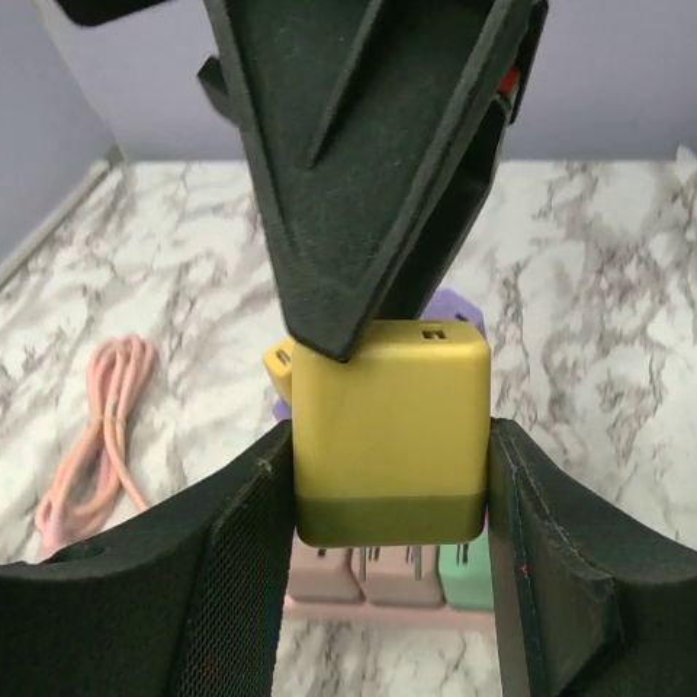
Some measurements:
For the yellow plug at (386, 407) to reach the purple power strip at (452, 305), which depth direction relative to the camera is needed: farther or closer? farther
Is the yellow plug too wide to fit between gripper fingers opened all the way to 80 mm? (Y/N) N
